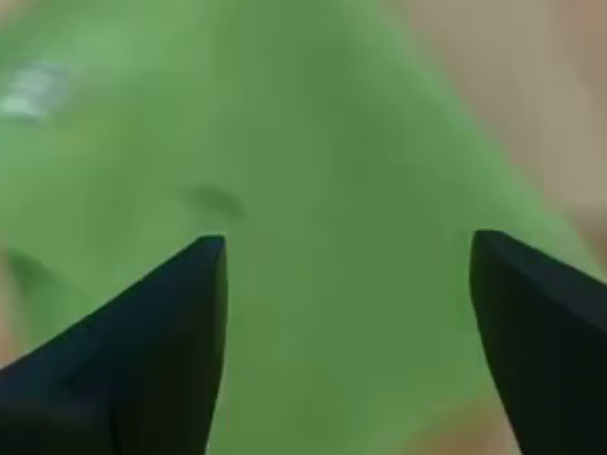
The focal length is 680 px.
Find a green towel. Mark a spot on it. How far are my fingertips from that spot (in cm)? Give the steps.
Where the fingertips would meet: at (345, 264), depth: about 11.0 cm
Green towel: at (199, 95), depth: about 22.0 cm
Ahead = object depth - fingertip depth = 22.0 - 11.0 = 11.0 cm
Right of the fingertips: about -3.7 cm
Down from the fingertips: about -3.5 cm
Straight-line distance = sqrt(ahead^2 + right^2 + down^2) = sqrt(11.0^2 + (-3.7)^2 + (-3.5)^2) = 12.1 cm
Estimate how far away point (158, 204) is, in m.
0.22
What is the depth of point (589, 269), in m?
0.17
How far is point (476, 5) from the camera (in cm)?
20.5
